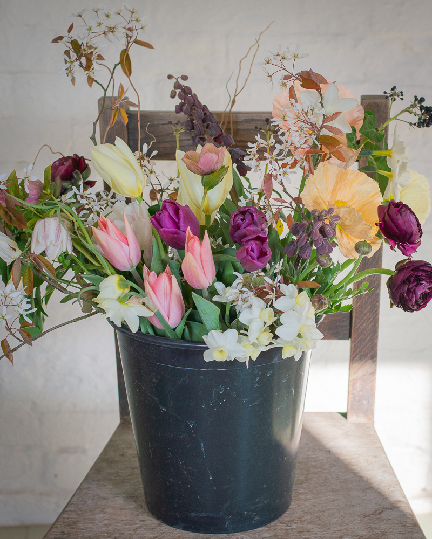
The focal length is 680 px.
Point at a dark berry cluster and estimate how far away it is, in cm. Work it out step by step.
Pixel: (203, 123)
Endpoints: (168, 76), (245, 174)
Size in the image = √((245 - 168)² + (174 - 76)²) = 125 px
True size ≈ 18.4 cm
Distance from the camera = focal length × true size / size in the image = 680 × 18.4 / 125 = 100.1 cm
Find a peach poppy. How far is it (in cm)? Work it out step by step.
Pixel: (346, 205)
Endpoints: (321, 166), (376, 250)
Size in the image = √((376 - 321)² + (250 - 166)²) = 100 px
True size ≈ 13.0 cm
Distance from the camera = focal length × true size / size in the image = 680 × 13.0 / 100 = 88.4 cm
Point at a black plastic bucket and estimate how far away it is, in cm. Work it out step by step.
Pixel: (213, 432)
Endpoints: (122, 327), (268, 523)
Size in the image = √((268 - 122)² + (523 - 327)²) = 244 px
True size ≈ 35.4 cm
Distance from the camera = focal length × true size / size in the image = 680 × 35.4 / 244 = 98.7 cm
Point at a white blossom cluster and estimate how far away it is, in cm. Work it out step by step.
Pixel: (263, 323)
Endpoints: (203, 337), (314, 314)
Size in the image = √((314 - 203)² + (337 - 314)²) = 113 px
True size ≈ 14.2 cm
Distance from the camera = focal length × true size / size in the image = 680 × 14.2 / 113 = 85.5 cm
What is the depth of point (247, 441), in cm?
97.3
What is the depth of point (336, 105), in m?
0.866
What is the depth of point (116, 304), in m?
0.857
